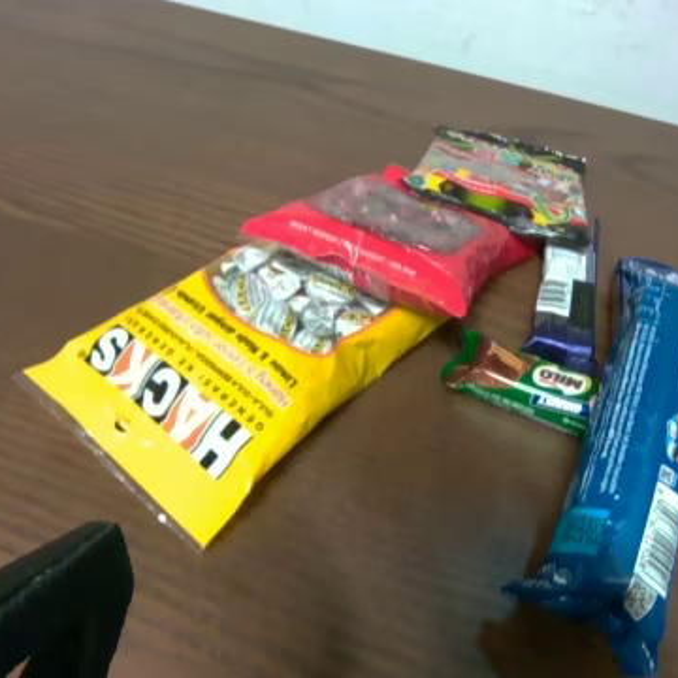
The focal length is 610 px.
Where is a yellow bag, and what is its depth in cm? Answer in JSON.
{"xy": [194, 387], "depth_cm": 24.7}
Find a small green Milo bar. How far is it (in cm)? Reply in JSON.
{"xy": [545, 392], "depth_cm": 28.2}
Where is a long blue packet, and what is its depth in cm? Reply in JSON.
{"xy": [603, 577], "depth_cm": 20.0}
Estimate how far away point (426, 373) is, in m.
0.30
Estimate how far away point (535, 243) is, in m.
0.36
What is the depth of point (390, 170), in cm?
37.1
